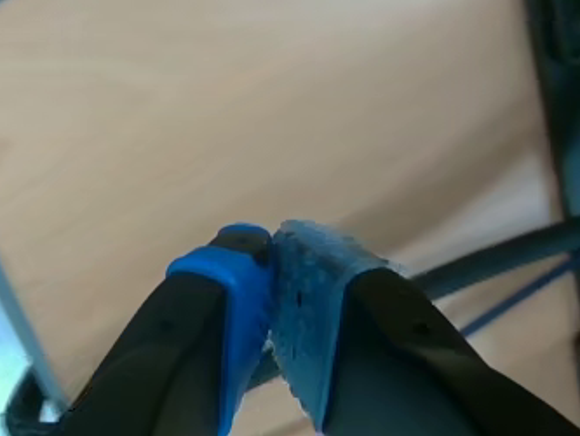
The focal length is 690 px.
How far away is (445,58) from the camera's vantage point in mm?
294

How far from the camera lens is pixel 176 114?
0.274 meters

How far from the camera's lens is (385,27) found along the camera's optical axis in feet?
0.932

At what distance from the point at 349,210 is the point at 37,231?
0.435 feet

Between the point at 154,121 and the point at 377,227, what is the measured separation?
0.353ft

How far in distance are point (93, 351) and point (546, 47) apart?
0.230m

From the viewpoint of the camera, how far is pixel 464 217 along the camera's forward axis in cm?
31.6

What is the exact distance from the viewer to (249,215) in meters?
0.293

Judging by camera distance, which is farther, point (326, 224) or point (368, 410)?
point (326, 224)

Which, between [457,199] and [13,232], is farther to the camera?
[457,199]

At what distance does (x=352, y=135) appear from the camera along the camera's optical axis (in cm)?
29.4

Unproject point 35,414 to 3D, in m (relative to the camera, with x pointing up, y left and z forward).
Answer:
(-0.094, 0.121, 0.314)

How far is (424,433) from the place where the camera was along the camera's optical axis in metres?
0.084

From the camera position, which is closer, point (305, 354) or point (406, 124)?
point (305, 354)

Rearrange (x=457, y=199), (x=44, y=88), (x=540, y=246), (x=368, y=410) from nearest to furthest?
(x=368, y=410), (x=44, y=88), (x=540, y=246), (x=457, y=199)

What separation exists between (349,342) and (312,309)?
0.012 m

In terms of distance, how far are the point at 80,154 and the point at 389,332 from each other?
0.206 metres

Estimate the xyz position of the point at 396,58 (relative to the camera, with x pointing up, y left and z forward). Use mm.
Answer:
(65, -43, 289)

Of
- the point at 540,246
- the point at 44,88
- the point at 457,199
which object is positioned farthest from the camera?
the point at 457,199

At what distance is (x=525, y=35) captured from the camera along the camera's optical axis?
299mm

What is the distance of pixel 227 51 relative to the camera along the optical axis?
27.2 centimetres

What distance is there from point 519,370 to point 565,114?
0.124 m

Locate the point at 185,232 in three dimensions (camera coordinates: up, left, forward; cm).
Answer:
(-0.6, 4.5, 28.8)
